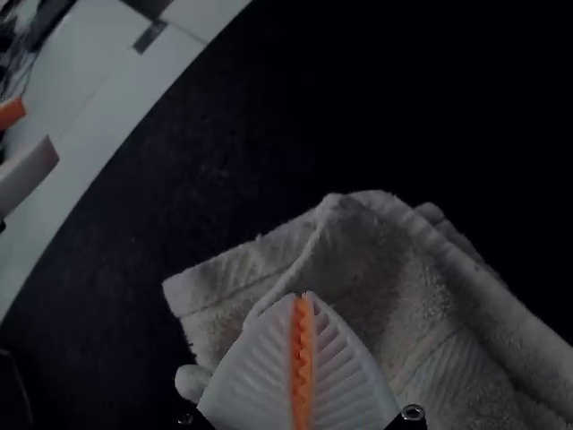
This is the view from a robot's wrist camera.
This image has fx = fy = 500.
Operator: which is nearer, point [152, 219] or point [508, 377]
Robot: Point [508, 377], I think.
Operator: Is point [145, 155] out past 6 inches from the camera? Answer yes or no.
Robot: Yes
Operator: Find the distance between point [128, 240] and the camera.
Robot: That's 13.1 inches.
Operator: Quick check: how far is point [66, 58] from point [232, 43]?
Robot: Around 20.5 inches.
